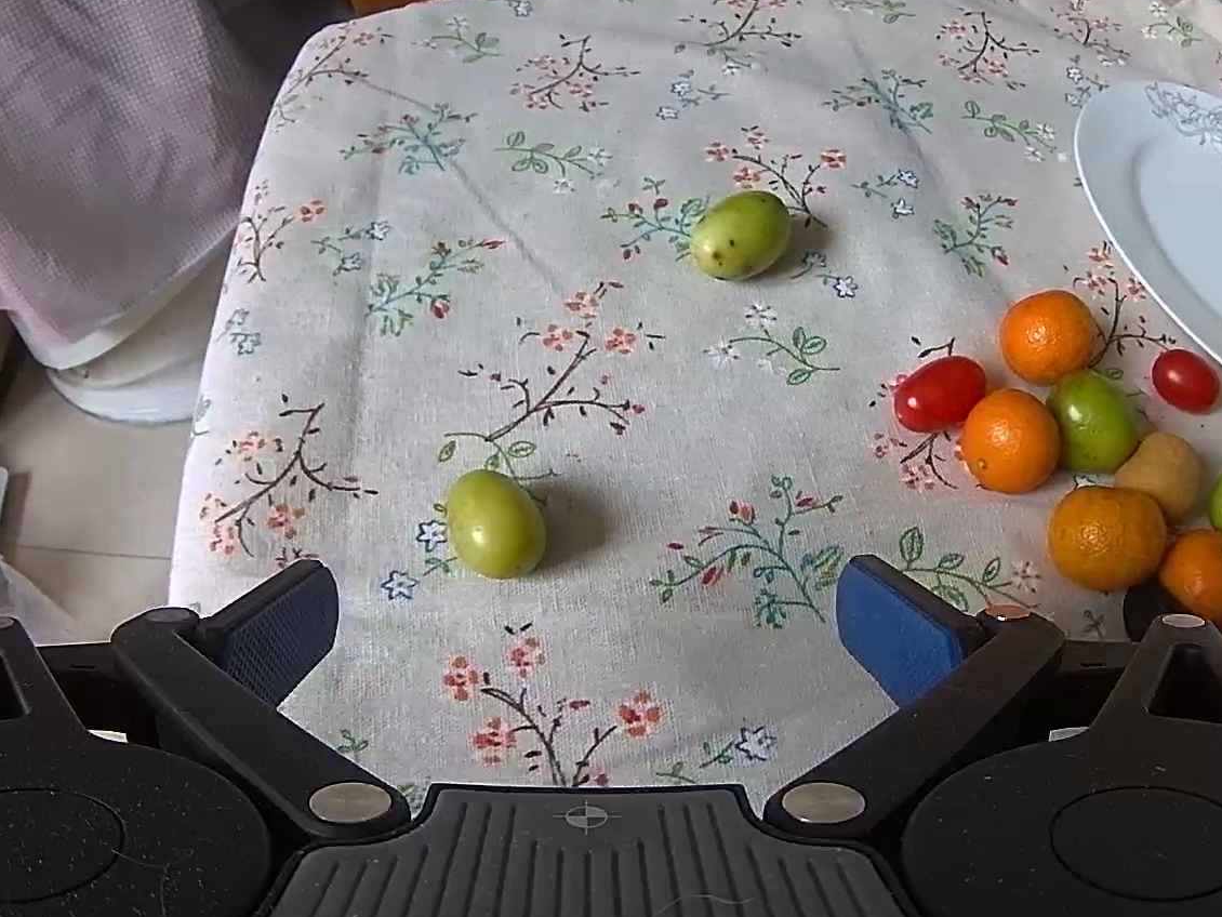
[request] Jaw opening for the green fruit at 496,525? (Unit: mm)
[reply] 25 mm
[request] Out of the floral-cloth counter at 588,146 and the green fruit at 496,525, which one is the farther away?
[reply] the floral-cloth counter
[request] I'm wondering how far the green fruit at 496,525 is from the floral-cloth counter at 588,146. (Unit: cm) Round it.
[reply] 17 cm
